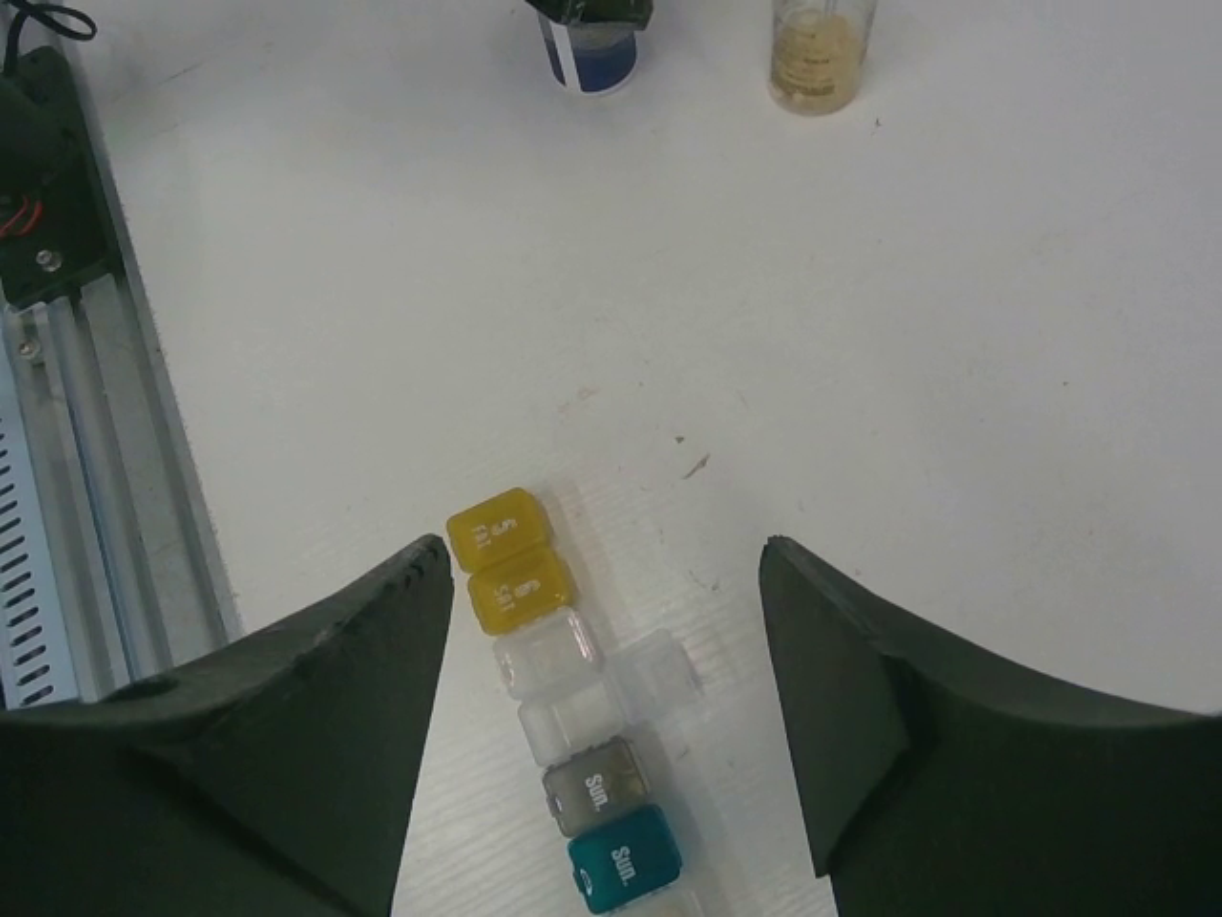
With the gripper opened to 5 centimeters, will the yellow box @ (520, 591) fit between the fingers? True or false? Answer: True.
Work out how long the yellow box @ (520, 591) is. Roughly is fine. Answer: 4 centimeters end to end.
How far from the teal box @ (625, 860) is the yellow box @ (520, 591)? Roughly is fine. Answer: Approximately 11 centimeters.
